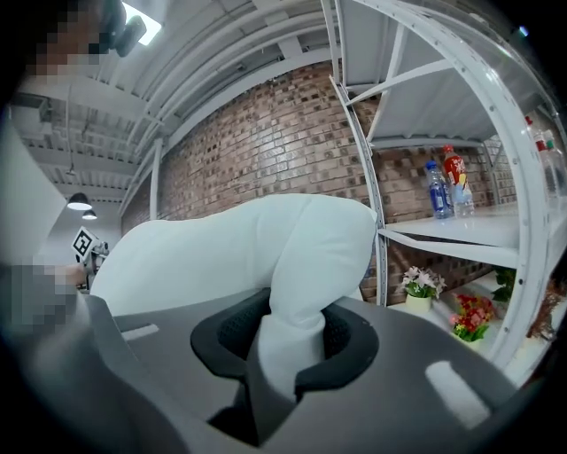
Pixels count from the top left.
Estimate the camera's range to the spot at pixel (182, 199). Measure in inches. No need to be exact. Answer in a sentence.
The camera sees the spot at pixel (182, 199) at a depth of 48 in.
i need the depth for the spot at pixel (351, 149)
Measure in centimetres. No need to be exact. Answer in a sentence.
In camera coordinates, the spot at pixel (351, 149) has a depth of 64 cm.
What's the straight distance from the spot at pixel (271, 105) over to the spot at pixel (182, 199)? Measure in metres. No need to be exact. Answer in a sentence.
The distance of the spot at pixel (271, 105) from the spot at pixel (182, 199) is about 1.24 m.
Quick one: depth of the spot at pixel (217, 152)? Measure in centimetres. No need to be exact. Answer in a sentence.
The spot at pixel (217, 152) is at a depth of 101 cm.
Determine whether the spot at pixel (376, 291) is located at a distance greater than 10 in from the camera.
Yes
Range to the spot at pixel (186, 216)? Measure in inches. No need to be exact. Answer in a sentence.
The distance from the camera to the spot at pixel (186, 216) is 47 in.
